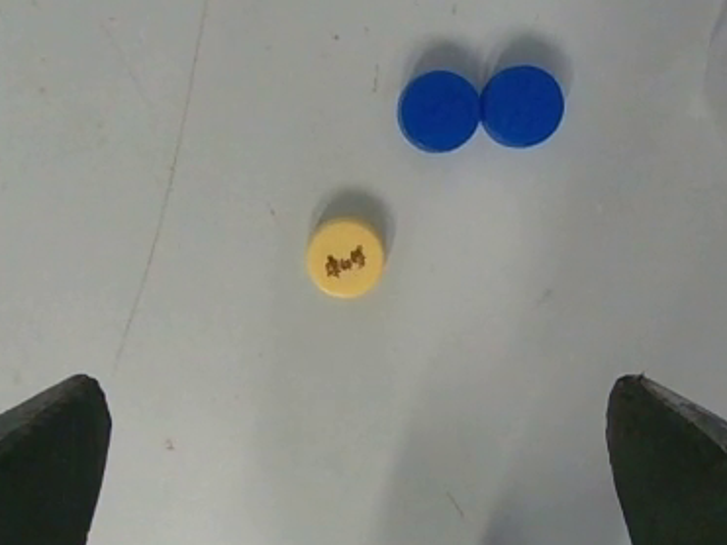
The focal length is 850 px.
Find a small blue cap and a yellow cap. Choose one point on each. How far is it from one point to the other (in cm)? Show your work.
Small blue cap: pixel (520, 93), depth ≈ 30.7 cm
Yellow cap: pixel (347, 249), depth ≈ 31.5 cm
Difference across the image ≈ 8.5 cm
Depth difference = 31.5 − 30.7 = 0.8 cm
Distance = √(difference across the image² + depth difference²) = √(8.5² + 0.8²) = 8.5 cm
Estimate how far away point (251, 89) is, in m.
0.32
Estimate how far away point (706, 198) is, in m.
0.32
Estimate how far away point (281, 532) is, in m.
0.35
